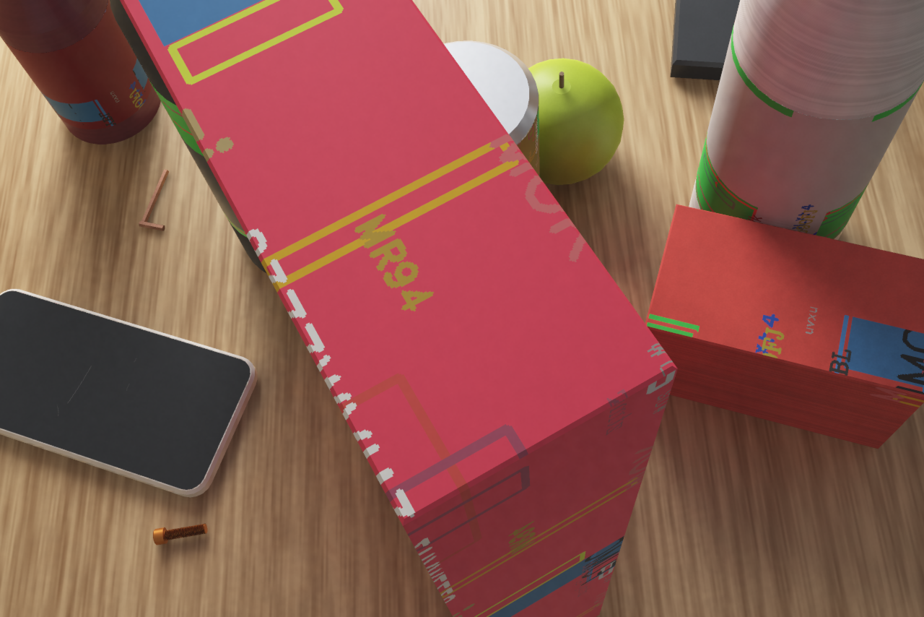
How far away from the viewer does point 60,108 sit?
0.561 meters

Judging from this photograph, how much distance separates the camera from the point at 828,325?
0.430m

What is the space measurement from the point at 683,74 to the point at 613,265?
0.417ft

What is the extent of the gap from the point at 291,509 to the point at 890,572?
27.8 cm

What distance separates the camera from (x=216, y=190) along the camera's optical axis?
0.470m

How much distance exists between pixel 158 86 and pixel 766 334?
272mm

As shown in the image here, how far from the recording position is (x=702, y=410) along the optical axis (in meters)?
0.491

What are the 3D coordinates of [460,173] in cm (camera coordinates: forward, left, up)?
(20.5, 0.0, 2.8)

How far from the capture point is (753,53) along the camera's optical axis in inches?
14.95

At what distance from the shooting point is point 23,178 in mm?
581

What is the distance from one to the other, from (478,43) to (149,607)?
0.986 feet

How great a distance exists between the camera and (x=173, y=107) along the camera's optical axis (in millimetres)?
410

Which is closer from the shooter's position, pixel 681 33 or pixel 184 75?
pixel 184 75

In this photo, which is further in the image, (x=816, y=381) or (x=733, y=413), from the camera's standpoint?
(x=733, y=413)

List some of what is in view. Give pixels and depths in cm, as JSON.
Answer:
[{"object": "bolt", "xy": [177, 533], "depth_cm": 47.9}, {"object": "box", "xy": [791, 326], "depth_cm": 43.1}]

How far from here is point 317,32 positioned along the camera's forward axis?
0.224 meters

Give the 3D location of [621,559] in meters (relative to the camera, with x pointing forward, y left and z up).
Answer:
(0.464, -0.073, -0.116)

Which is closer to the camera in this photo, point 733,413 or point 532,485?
point 532,485
